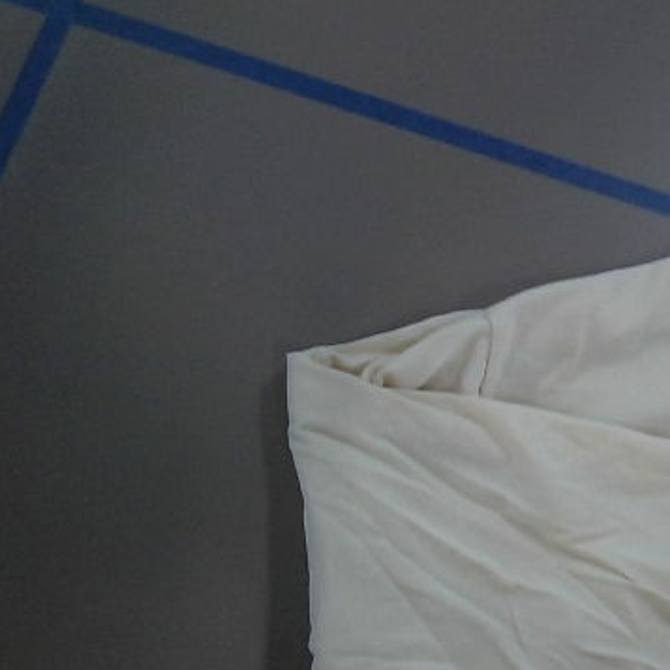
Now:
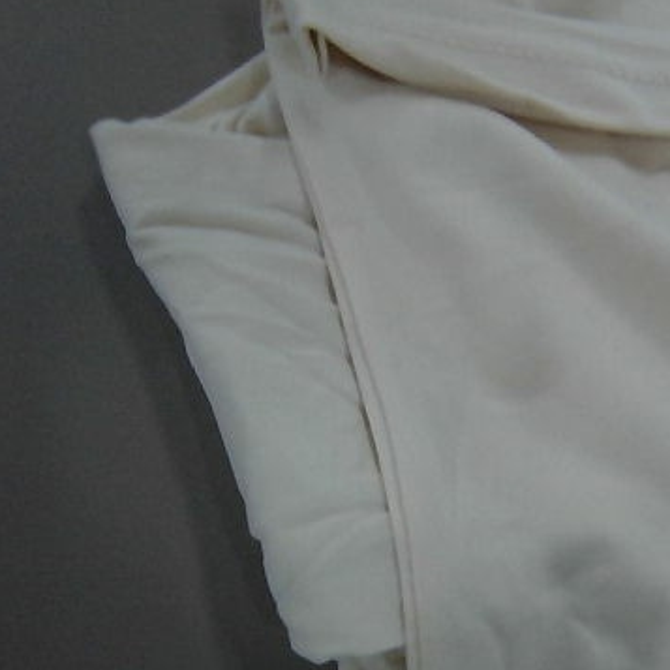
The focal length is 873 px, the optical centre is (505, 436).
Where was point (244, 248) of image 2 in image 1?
[359, 461]
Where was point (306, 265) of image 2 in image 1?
[393, 480]
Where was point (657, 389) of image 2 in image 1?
[589, 619]
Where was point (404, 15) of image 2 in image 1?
[501, 328]
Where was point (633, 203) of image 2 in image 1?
[611, 490]
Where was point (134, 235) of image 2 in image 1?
[293, 431]
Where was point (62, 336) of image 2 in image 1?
[226, 475]
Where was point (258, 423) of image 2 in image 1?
[336, 579]
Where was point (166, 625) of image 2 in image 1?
out of view
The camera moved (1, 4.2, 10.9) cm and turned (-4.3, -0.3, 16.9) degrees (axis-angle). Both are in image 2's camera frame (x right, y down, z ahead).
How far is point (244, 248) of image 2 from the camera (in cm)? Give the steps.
In image 1: (359, 461)
Lens distortion: small
Corrected for the turn = (359, 461) rotated by (4.3, 0.3, -16.9) degrees = (368, 437)
Disparity in y = 437 - 248 = 189 px
Pixels from centre = 437 - 436 = 1 px
Depth = (focal length * move down - pixels from centre * move ahead) / disparity = (873 * 4.2 - 1 * 10.9) / 189 = (3666.6 - 10.9) / 189 = 3655.7 / 189 = 19.3 cm
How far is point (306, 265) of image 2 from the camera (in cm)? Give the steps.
In image 1: (393, 480)
Lens distortion: small
Corrected for the turn = (393, 480) rotated by (4.3, 0.3, -16.9) degrees = (406, 445)
Disparity in y = 445 - 265 = 180 px
Pixels from centre = 445 - 436 = 9 px
Depth = (focal length * move down - pixels from centre * move ahead) / disparity = (873 * 4.2 - 9 * 10.9) / 180 = (3666.6 - 98.1) / 180 = 3568.5 / 180 = 19.8 cm
